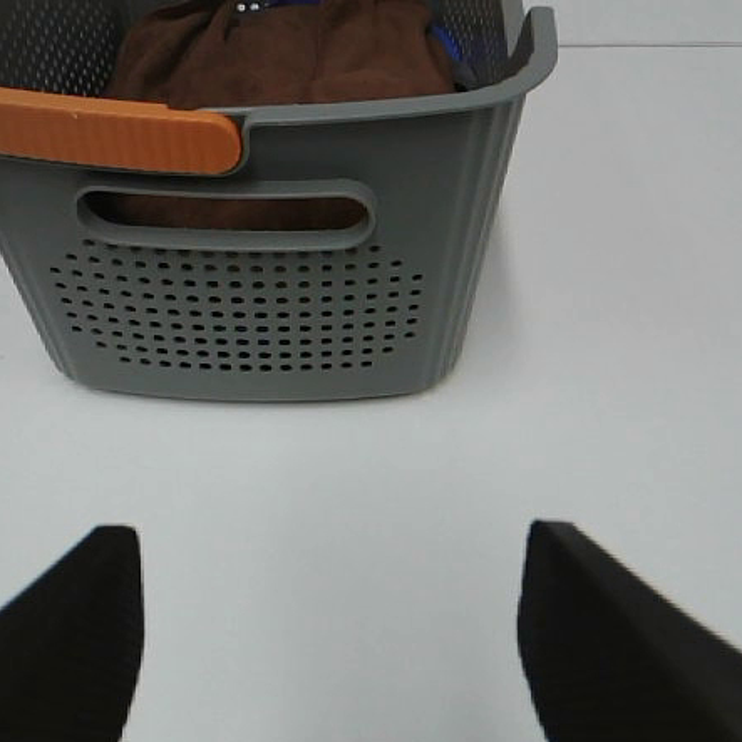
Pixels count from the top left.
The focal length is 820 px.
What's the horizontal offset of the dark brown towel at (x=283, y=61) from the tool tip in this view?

Left 2.0 cm

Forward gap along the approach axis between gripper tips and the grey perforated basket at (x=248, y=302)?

26.0 cm

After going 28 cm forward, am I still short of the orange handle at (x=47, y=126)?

No

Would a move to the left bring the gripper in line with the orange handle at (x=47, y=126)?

Yes

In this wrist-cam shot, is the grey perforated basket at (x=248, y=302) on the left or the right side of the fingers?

Left

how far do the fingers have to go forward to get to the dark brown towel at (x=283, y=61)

41.7 cm

